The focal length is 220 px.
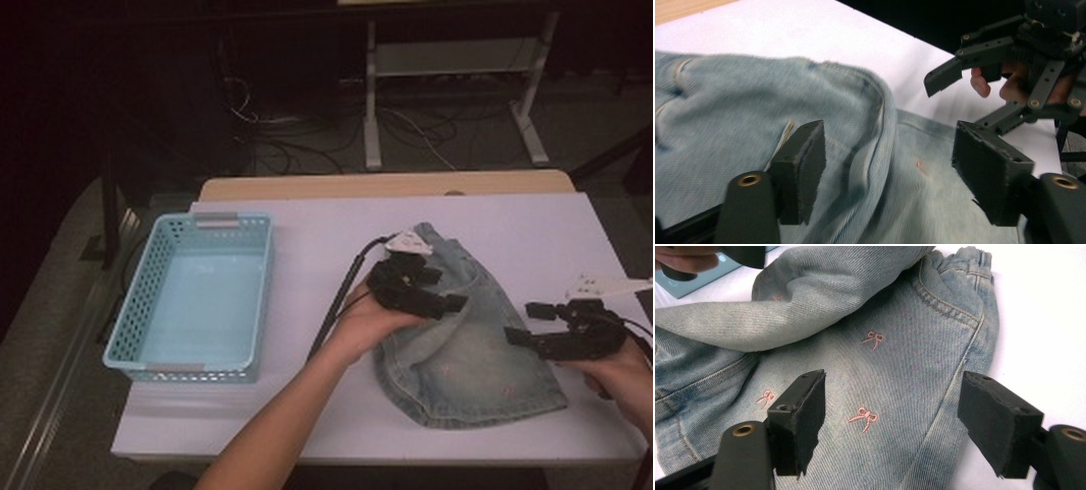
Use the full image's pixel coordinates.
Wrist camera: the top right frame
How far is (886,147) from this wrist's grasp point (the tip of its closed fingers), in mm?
88

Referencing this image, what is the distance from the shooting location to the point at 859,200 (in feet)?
0.56

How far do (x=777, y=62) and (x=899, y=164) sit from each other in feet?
0.54

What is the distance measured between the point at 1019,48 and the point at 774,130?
0.23 m

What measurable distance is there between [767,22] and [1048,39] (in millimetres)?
332

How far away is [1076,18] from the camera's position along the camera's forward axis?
0.16m

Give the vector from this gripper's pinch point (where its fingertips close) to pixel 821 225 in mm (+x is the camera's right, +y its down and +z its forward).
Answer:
(-46, 70, 51)

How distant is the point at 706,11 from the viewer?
0.980 feet

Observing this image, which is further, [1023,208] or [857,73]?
[857,73]

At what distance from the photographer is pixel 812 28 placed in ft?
1.09

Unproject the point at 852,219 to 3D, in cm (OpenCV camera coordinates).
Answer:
(-1.3, 7.3, 16.3)

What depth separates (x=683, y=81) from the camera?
0.648 ft

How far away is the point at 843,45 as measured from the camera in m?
0.33

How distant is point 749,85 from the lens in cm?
20.7

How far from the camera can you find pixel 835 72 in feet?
0.81

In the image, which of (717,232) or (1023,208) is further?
(1023,208)

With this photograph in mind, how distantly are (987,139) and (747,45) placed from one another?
0.29 m

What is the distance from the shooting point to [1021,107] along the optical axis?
156mm

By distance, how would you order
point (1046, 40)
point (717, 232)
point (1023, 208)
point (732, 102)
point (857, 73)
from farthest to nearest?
point (857, 73) → point (732, 102) → point (1046, 40) → point (1023, 208) → point (717, 232)

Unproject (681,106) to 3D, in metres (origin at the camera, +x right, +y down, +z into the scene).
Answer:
(-0.160, -0.014, 0.186)

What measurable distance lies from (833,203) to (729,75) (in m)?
0.15

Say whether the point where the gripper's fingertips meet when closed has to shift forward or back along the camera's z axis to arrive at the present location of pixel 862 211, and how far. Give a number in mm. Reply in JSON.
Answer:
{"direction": "forward", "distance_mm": 52}

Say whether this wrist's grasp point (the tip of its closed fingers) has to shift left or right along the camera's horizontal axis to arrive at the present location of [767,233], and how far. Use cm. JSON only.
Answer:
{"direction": "left", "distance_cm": 3.1}

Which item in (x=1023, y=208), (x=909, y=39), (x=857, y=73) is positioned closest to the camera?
(x=1023, y=208)

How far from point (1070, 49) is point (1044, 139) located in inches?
7.05

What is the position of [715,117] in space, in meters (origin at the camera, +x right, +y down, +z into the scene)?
(-0.136, -0.004, 0.192)

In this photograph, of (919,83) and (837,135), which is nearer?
(837,135)
